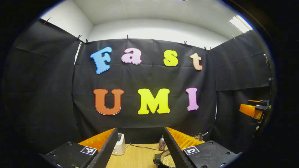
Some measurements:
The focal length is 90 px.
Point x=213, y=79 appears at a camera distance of 944 mm.
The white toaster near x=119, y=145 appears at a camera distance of 465 mm.
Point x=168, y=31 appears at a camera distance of 1183 mm.
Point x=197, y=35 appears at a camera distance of 1205 mm.
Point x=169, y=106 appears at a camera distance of 870 mm.
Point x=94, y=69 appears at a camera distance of 822 mm.
